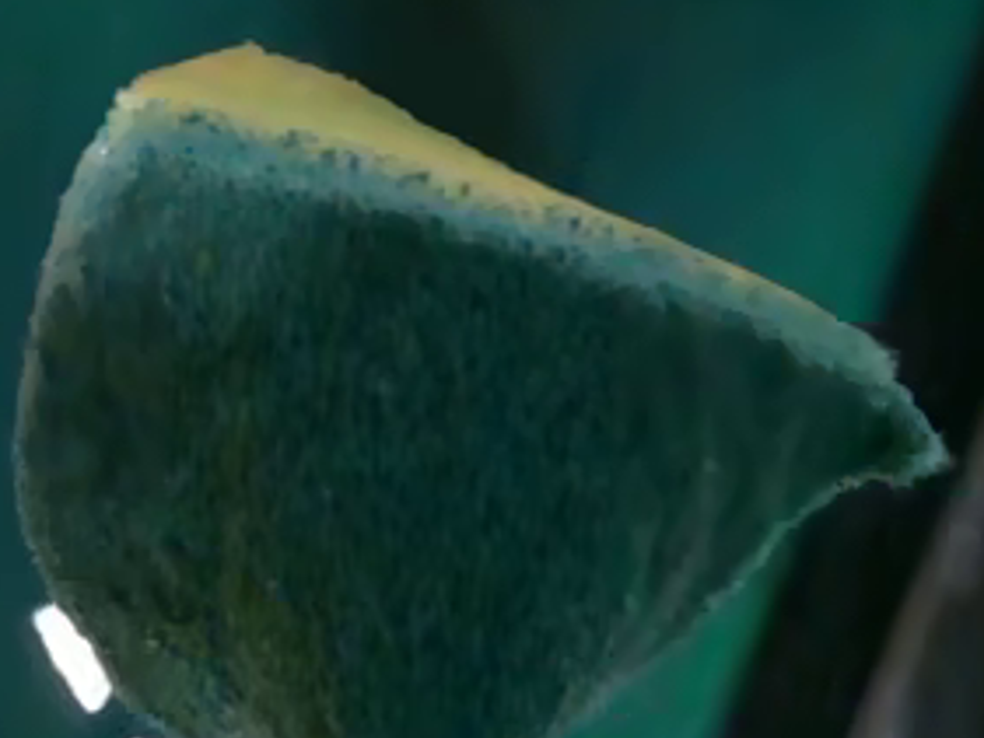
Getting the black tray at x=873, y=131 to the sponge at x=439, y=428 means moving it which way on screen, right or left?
left

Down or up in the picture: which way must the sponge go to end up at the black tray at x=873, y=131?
up

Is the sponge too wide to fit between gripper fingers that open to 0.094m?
no

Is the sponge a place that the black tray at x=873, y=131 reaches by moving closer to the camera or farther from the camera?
closer

